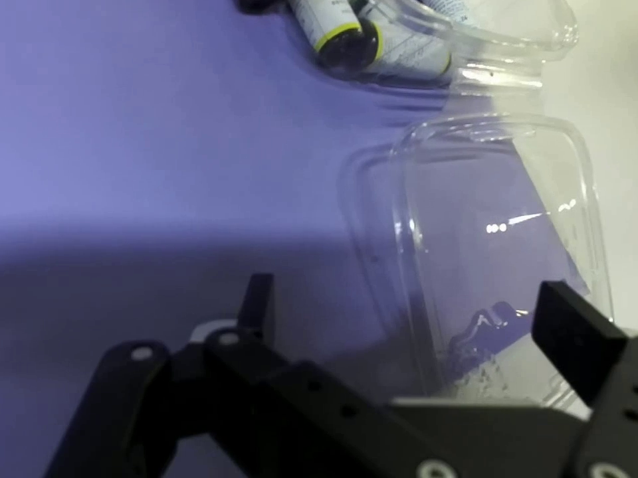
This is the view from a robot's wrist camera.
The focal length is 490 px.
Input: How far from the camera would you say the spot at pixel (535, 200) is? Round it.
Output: ~0.31 meters.
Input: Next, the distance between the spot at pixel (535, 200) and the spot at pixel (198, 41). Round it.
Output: ~0.22 meters.
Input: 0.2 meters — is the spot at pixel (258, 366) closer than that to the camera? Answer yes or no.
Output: Yes.
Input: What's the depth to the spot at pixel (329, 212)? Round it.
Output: ~0.20 meters.
